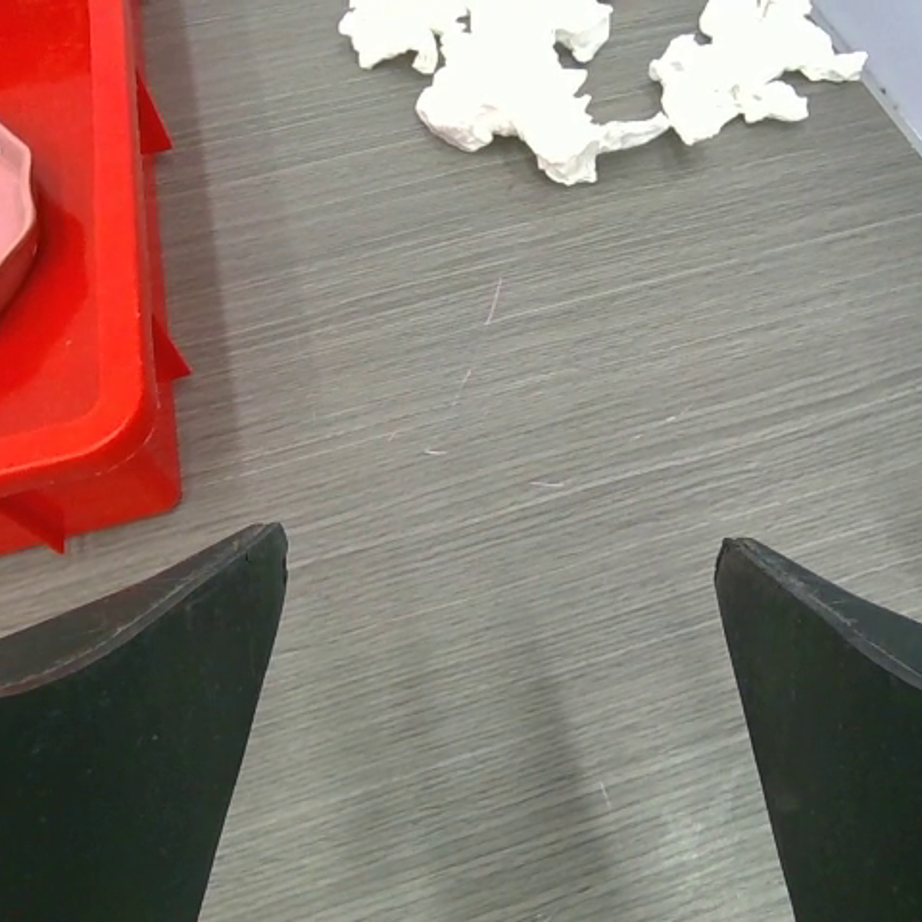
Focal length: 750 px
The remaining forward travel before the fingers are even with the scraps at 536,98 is 30 cm.
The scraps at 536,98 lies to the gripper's right.
